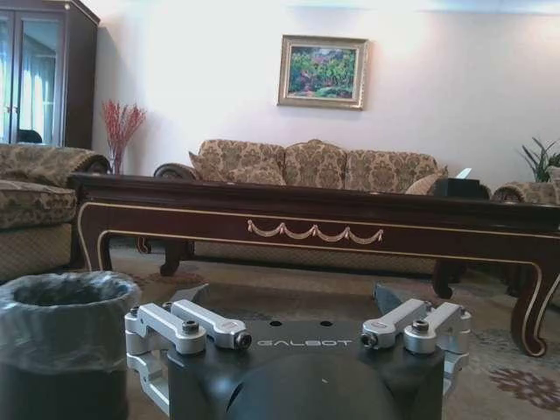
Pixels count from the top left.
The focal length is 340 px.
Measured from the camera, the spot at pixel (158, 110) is 3.28 m away.
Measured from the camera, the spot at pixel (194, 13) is 3.21 m away.
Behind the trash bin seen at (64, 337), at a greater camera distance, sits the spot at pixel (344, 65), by 2.60 m.
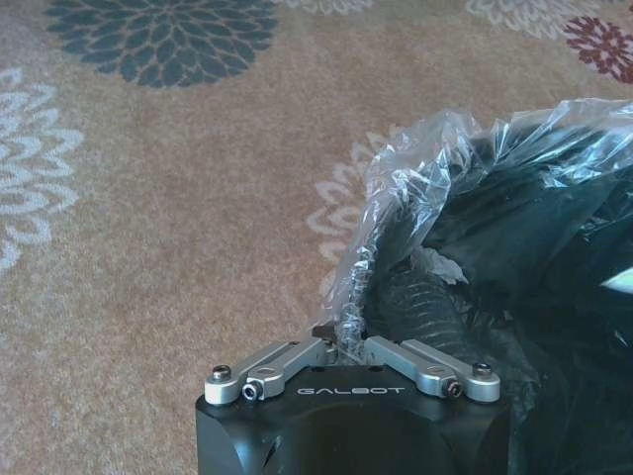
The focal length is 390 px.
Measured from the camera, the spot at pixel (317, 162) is 0.59 m away.
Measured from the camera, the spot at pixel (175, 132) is 0.57 m away.
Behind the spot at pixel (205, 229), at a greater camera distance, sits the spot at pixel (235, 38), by 0.17 m.
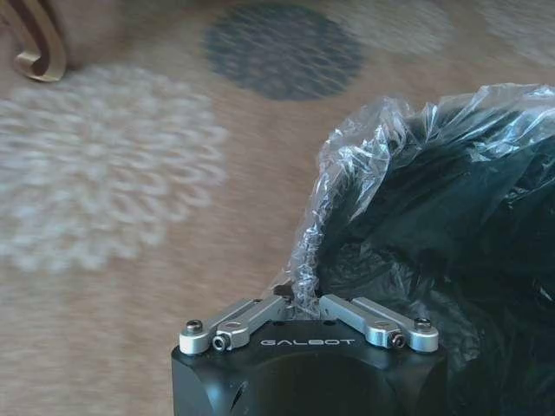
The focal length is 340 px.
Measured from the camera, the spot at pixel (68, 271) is 0.47 m away.
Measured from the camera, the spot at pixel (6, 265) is 0.47 m away.
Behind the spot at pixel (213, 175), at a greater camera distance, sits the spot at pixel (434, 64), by 0.23 m.
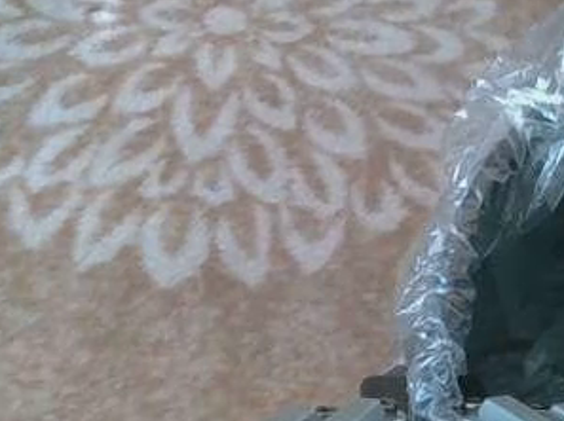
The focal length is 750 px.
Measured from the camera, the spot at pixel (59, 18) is 0.57 m away.
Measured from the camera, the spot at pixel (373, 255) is 0.46 m away.
